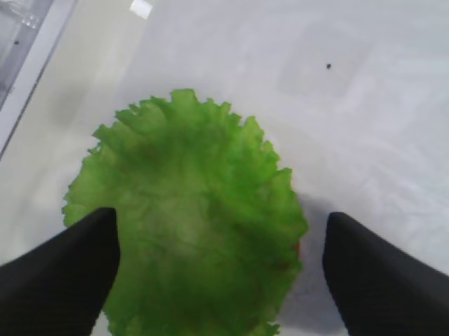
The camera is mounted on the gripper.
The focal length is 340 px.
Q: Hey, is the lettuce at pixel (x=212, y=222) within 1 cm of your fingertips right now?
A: No.
